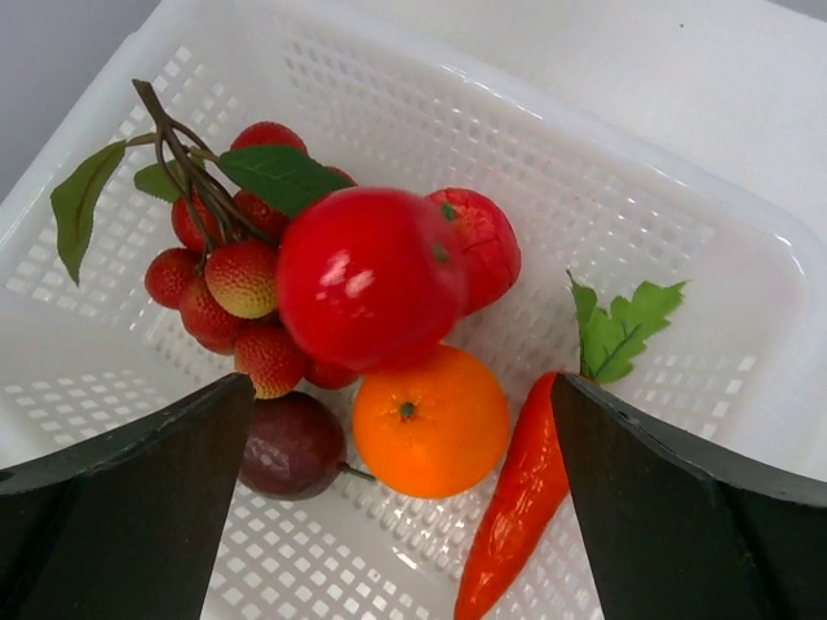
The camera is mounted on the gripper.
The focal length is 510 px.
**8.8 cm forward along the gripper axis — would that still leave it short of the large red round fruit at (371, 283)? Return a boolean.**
False

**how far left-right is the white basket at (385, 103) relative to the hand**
1.0 cm to the left

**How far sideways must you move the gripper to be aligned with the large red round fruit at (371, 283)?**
1.1 cm to the left

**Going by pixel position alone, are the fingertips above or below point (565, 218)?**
Below

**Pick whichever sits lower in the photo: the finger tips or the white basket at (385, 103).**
The finger tips

